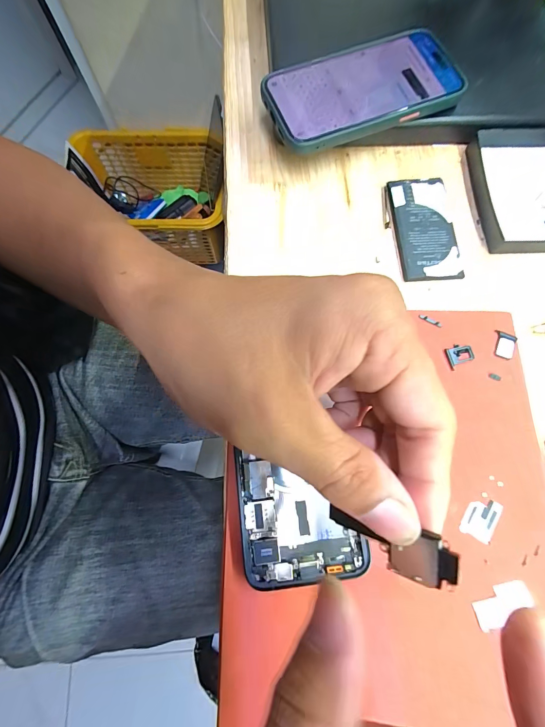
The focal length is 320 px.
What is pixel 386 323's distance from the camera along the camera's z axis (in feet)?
0.301

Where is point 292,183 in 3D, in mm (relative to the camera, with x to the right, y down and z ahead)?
(16, -147, 257)

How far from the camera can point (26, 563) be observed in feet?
0.970

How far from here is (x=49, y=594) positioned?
0.939 feet

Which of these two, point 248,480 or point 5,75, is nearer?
point 248,480

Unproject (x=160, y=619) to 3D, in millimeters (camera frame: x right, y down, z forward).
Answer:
(-102, 233, 287)

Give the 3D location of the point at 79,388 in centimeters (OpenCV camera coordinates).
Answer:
(-21.0, 2.7, 34.3)

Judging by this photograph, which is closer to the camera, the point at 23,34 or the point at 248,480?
the point at 248,480

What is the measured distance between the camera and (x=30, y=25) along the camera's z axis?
3.199 ft

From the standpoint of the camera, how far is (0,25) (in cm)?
97.9

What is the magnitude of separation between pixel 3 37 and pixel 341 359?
1643 millimetres

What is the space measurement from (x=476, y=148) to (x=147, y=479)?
1.501ft

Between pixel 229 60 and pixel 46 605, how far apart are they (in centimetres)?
52.3

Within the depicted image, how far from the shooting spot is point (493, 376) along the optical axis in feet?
0.687

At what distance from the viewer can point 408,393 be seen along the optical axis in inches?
3.87

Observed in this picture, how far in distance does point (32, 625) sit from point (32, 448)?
6.07 inches

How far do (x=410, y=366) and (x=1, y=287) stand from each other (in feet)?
1.010

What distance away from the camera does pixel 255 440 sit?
0.291 ft

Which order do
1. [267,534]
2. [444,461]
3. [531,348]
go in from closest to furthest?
[444,461] → [267,534] → [531,348]

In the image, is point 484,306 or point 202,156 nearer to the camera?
point 484,306

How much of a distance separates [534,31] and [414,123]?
6.03 inches

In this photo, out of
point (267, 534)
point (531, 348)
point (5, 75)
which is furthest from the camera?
point (5, 75)

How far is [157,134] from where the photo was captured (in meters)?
0.687
